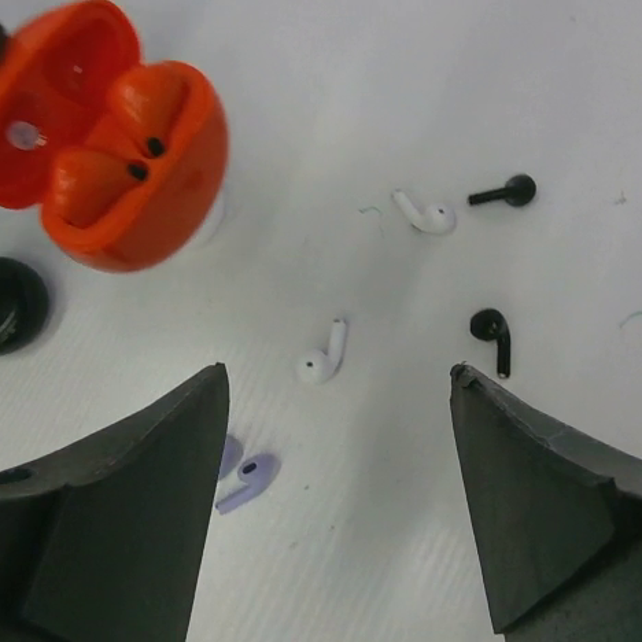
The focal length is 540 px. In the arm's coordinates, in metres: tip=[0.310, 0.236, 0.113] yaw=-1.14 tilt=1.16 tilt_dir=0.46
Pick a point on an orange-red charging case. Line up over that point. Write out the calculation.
Orange-red charging case: at (81, 131)
Going straight down, the gripper lands at: (353, 410)
Offset right in the image ≈ -0.051 m
Offset up in the image ≈ 0.043 m
Image right, in the arm's axes = (cos(yaw), sin(yaw)) = (cos(-1.14), sin(-1.14)) = (0.418, -0.909)
Image up, in the arm's axes = (-sin(yaw), cos(yaw)) = (0.909, 0.418)
Move = offset right × image right + offset up × image up = -0.051 × (0.418, -0.909) + 0.043 × (0.909, 0.418) = (0.018, 0.064) m
New position = tip + move = (0.310, 0.236) + (0.018, 0.064) = (0.328, 0.300) m
Length of the move = √(0.018² + 0.064²) = 0.066 m
Lined up to begin with (within 0.02 m)? 0.066 ≥ 0.02, so no
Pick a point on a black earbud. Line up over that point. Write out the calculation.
Black earbud: at (490, 327)
Going straight down, the gripper lands at: (353, 410)
Offset right in the image ≈ 0.064 m
Offset up in the image ≈ 0.036 m
Image right, in the arm's axes = (cos(yaw), sin(yaw)) = (cos(-1.14), sin(-1.14)) = (0.418, -0.909)
Image up, in the arm's axes = (-sin(yaw), cos(yaw)) = (0.909, 0.418)
Move = offset right × image right + offset up × image up = 0.064 × (0.418, -0.909) + 0.036 × (0.909, 0.418) = (0.059, -0.043) m
New position = tip + move = (0.310, 0.236) + (0.059, -0.043) = (0.369, 0.193) m
Length of the move = √(0.059² + (-0.043)²) = 0.073 m
Lined up to begin with (within 0.02 m)? 0.073 ≥ 0.02, so no
